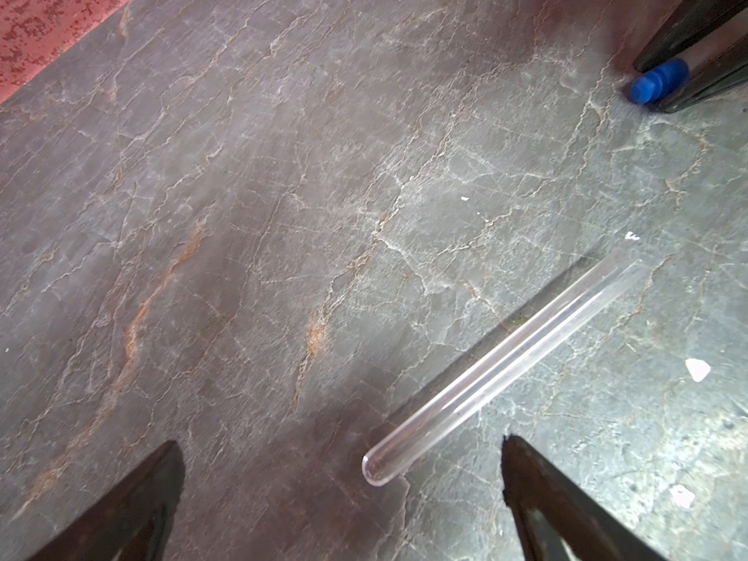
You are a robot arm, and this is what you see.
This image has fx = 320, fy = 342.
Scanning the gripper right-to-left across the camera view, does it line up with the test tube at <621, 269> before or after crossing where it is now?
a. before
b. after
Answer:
a
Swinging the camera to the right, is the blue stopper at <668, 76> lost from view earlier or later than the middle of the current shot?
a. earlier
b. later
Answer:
b
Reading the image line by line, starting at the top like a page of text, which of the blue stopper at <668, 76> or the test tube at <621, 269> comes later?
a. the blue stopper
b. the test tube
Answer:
b
